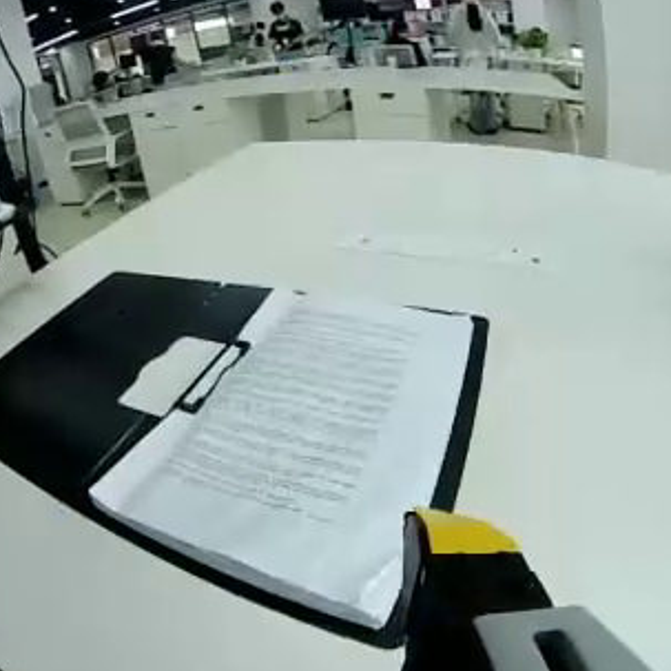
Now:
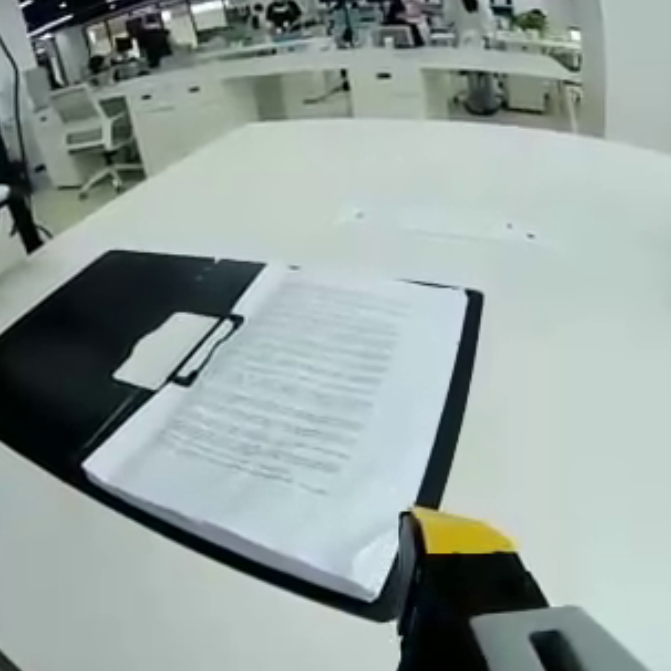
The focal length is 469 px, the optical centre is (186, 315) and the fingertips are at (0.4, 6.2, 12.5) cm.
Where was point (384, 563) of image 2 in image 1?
[391, 591]
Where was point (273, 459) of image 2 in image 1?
[281, 488]
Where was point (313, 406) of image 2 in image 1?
[320, 435]
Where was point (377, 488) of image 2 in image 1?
[384, 516]
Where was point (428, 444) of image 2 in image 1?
[435, 471]
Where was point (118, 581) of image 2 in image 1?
[124, 607]
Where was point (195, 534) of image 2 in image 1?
[203, 563]
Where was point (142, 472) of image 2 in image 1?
[150, 500]
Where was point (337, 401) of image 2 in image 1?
[344, 430]
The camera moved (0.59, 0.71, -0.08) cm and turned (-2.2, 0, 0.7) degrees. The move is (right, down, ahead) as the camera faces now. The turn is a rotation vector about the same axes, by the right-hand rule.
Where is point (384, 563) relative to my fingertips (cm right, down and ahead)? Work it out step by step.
Same point in image 1: (391, 591)
Lens distortion: too large to triangulate
Depth by eye ≈ 21.0 cm
Right of the camera ≈ 10.6 cm
Down from the camera ≈ 13.3 cm
Offset = (right, down, depth) - fingertips = (10.6, 13.3, 21.0) - (0.4, 6.2, 12.5) = (10.2, 7.1, 8.5) cm
Between the fingers? no
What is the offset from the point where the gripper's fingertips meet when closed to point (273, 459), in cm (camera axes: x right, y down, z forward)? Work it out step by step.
Same point in image 1: (281, 488)
Lens distortion: small
Without the rotation = (281, 488) rotated by (2.2, 0, -0.7) degrees = (282, 467)
Parallax in x = 282 - 273 = 9 px, too small to triangulate
Depth by eye ≈ 28.9 cm
Right of the camera ≈ 5.6 cm
Down from the camera ≈ 9.3 cm
Offset = (right, down, depth) - fingertips = (5.6, 9.3, 28.9) - (0.4, 6.2, 12.5) = (5.2, 3.1, 16.4) cm
Between the fingers? no
